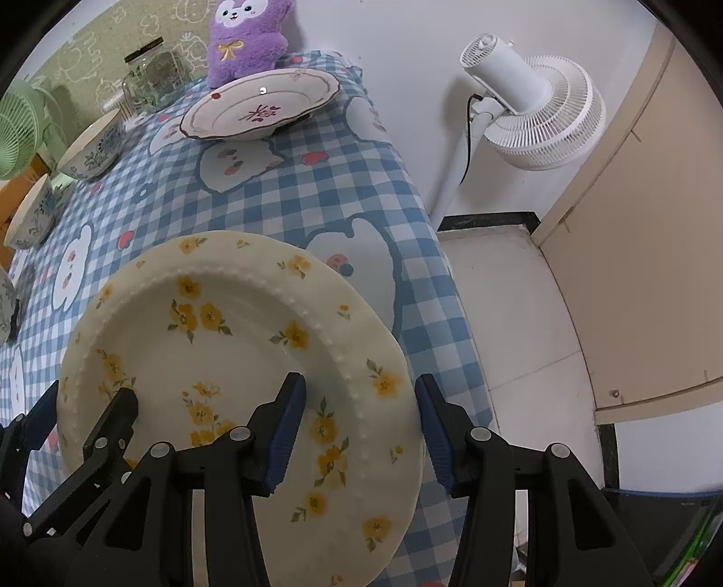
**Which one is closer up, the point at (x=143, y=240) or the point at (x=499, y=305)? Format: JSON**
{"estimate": "point at (x=143, y=240)"}

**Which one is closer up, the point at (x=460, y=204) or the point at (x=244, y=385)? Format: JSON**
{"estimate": "point at (x=244, y=385)"}

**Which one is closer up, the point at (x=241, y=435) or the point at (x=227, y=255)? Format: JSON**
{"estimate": "point at (x=241, y=435)"}

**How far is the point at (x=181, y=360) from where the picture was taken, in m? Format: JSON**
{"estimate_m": 0.128}

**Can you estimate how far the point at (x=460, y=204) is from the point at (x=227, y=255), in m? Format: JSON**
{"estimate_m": 0.975}

